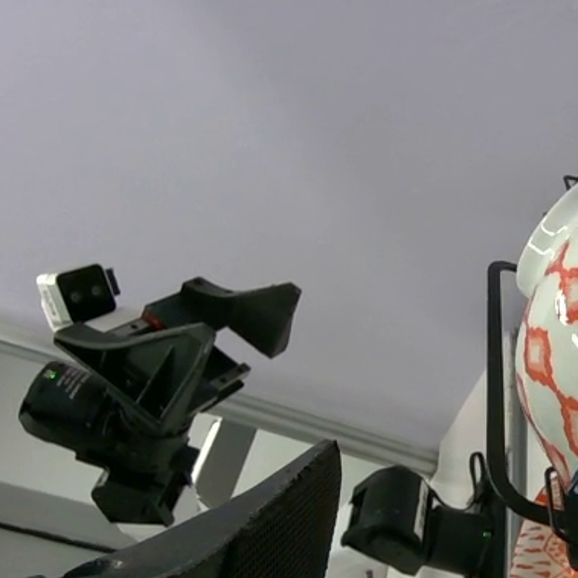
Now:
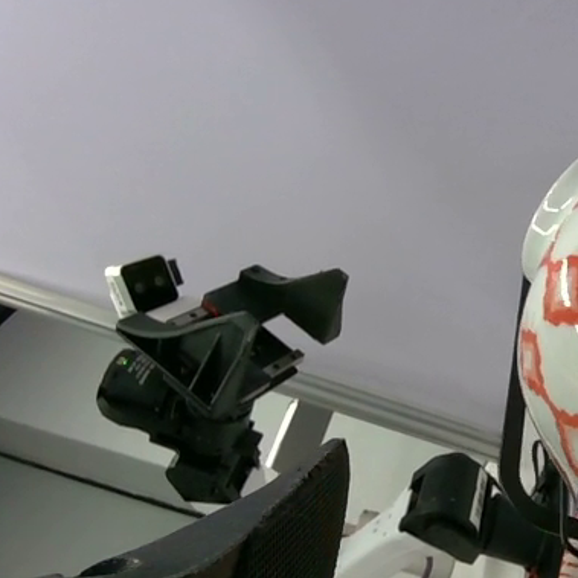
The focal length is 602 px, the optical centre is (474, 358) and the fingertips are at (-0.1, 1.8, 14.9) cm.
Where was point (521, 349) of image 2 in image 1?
[526, 346]
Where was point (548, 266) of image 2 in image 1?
[560, 273]
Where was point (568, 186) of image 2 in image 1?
[566, 211]
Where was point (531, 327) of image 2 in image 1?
[541, 325]
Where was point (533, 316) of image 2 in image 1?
[542, 315]
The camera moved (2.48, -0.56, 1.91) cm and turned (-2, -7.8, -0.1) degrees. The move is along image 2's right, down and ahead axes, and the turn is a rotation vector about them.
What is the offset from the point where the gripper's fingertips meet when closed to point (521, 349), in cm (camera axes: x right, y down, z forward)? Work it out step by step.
Match in image 1: (526, 346)
Lens distortion: small
With the camera's turn undone = (526, 346) rotated by (2, 7.8, 0.1) degrees = (610, 325)
Shift in x = 610 − 521 = 89 px
Pixels from centre = 610 − 474 = 136 px
Depth = (focal length × move right − pixels from centre × move ahead) ÷ shift = (602 × 2.48 − 136 × 1.91) ÷ 89 = (1492.96 − 259.76) ÷ 89 = 1233.2 ÷ 89 = 13.9 cm
Right of the camera = (x − centre x) × depth ÷ focal length = (521 − 474) × 13.9 ÷ 602 = 1.1 cm
Down from the camera = (y − centre y) × depth ÷ focal length = (349 − 358) × 13.9 ÷ 602 = -0.2 cm
Offset = (right, down, depth) − fingertips = (1.1, -0.2, 13.9) − (-0.1, 1.8, 14.9) = (1.2, -2.0, -1.0) cm
Between the fingers? no
